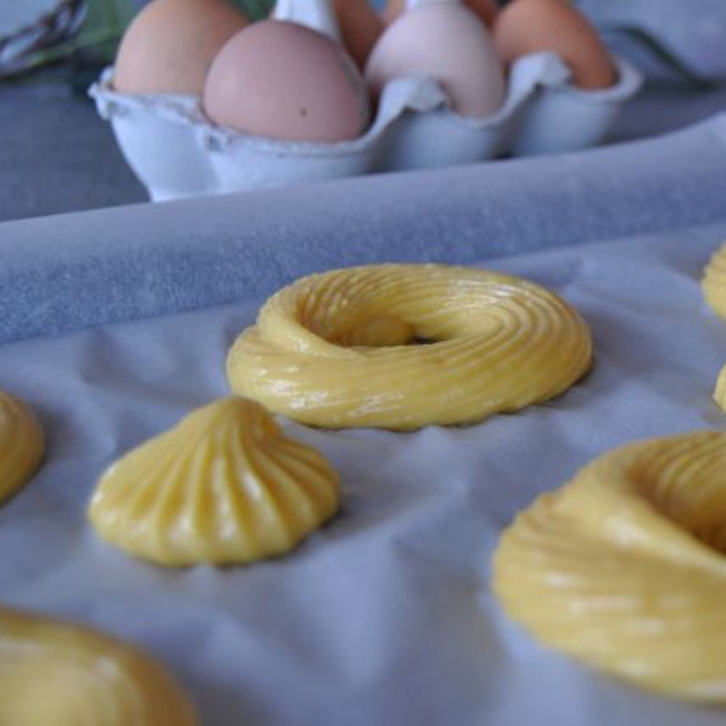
Operator: Estimate the distance that separates the egg carton seen at (387, 144) and the egg seen at (286, 85). Round it.
Robot: 0.04 meters.
Operator: Say the depth of the egg seen at (286, 85). Round it.
Robot: 0.50 meters.
Operator: The length of the egg carton seen at (387, 144) is what? Round it.
Robot: 0.14 meters.
